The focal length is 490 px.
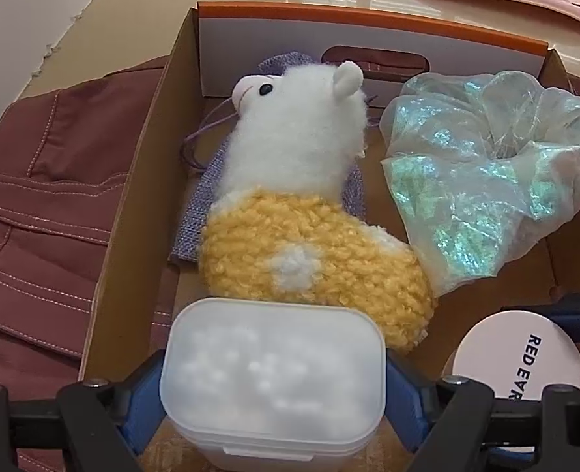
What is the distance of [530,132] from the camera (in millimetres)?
205

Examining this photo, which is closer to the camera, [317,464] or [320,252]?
[317,464]

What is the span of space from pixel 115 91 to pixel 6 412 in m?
0.27

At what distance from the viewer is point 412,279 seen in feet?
0.63

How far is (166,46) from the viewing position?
361 mm

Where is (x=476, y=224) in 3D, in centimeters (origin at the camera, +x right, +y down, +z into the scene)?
(7.3, -0.5, 18.3)

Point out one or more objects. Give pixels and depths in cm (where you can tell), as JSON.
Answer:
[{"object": "purple pouch", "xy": [192, 217]}, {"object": "cardboard box", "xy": [125, 217], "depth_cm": 18.5}, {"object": "iridescent sheer scrunchie", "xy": [502, 165], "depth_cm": 19.8}, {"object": "maroon garment", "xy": [19, 217], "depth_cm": 25.2}, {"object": "translucent white lidded container", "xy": [274, 381], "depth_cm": 12.5}]

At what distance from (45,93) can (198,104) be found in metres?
0.12

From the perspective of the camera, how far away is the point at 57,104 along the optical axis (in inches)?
11.55

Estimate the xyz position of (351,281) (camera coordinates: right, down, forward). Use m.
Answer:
(0.024, 0.018, 0.188)

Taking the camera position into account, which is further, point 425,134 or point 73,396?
point 425,134

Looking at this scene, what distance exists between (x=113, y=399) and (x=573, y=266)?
237 mm

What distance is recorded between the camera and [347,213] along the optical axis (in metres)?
0.21

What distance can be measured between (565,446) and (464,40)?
257 millimetres

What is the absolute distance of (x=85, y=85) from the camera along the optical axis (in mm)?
300

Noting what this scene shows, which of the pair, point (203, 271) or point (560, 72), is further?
point (560, 72)

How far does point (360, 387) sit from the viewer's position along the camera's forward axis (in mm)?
124

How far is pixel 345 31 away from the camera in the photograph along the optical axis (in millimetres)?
267
